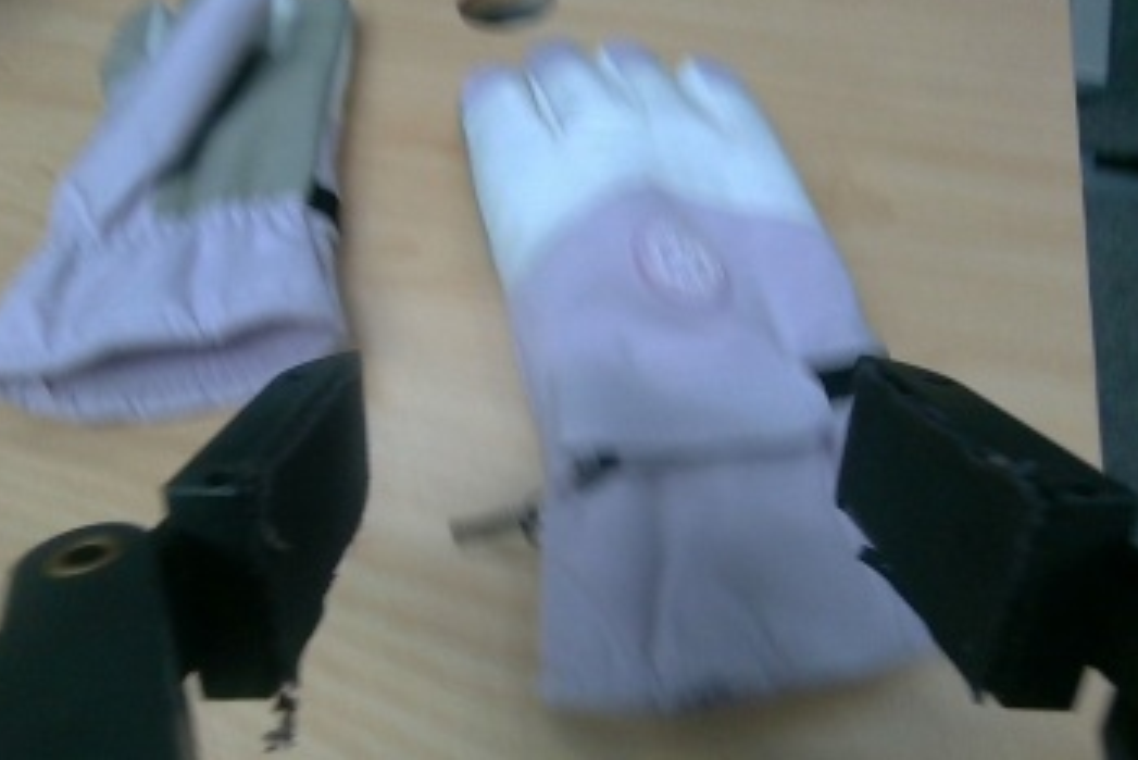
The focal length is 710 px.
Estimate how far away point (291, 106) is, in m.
0.279
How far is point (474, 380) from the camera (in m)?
0.233
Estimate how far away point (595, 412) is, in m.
0.182
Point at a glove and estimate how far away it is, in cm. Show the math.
Pixel: (686, 311)
Endpoints: (527, 390), (876, 341)
Span in pixels = √((876 - 527)² + (390 - 341)²) = 352 px
Physical span ≈ 9.8 cm
Distance from the camera = focal length · physical span / span in pixels = 710 · 9.8 / 352 = 19.8 cm
